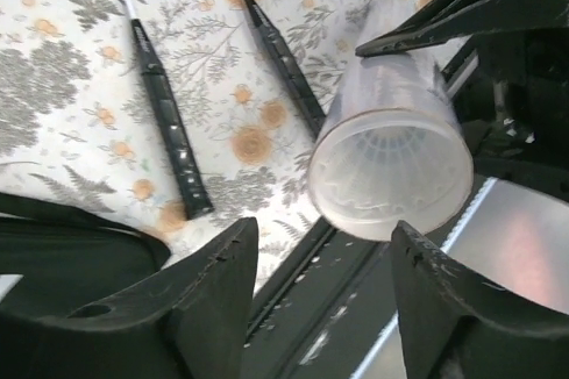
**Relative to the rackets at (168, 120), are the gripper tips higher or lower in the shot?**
Lower.

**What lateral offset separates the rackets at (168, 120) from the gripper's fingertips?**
15.2 centimeters to the left.

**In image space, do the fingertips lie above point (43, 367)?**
Yes.

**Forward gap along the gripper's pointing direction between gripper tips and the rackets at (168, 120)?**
Approximately 23.2 centimeters.

